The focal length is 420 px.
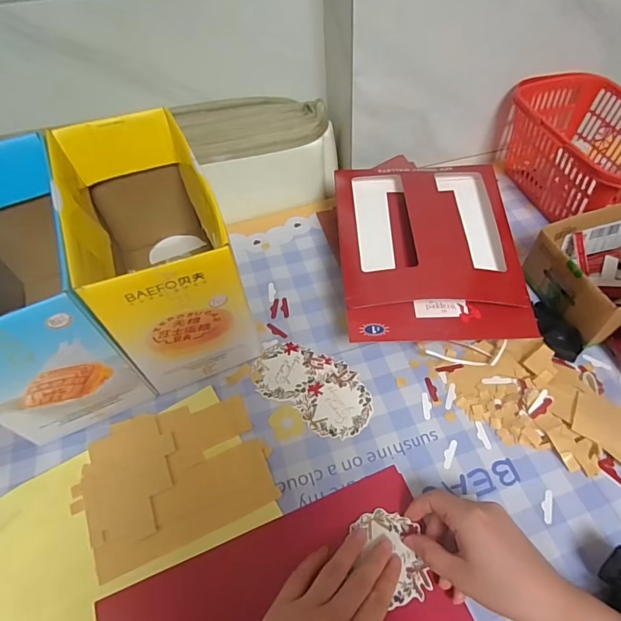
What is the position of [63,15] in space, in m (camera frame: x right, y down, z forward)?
(-0.241, -0.290, 0.471)

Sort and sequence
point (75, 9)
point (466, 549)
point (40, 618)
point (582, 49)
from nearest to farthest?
point (466, 549), point (40, 618), point (75, 9), point (582, 49)

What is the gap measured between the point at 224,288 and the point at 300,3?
37.6cm

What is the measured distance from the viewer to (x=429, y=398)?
1.323ft

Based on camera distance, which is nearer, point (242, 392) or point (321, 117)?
point (242, 392)

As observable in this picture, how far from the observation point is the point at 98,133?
1.475 ft

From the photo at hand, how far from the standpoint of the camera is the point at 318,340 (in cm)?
45.7

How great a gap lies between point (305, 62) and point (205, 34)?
0.120 meters

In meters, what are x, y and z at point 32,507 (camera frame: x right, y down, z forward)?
(-0.229, 0.167, 0.365)

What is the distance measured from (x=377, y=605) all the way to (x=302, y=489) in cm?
11.0

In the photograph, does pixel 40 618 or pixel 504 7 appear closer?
pixel 40 618

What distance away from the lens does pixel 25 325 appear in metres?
0.305

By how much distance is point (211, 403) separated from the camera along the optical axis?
0.420 metres

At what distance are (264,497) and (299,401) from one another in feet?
0.308

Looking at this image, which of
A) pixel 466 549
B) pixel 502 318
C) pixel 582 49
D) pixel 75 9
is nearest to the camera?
pixel 466 549

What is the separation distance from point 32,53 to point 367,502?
55.4 centimetres

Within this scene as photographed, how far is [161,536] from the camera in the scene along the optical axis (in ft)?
1.139

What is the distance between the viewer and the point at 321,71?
0.568m

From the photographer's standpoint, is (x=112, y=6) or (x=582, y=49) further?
(x=582, y=49)

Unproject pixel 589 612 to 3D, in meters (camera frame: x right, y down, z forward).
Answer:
(0.181, 0.196, 0.239)

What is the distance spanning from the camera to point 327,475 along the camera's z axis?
36.7 cm

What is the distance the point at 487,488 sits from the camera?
345 millimetres

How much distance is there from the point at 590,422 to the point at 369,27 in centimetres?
45.8
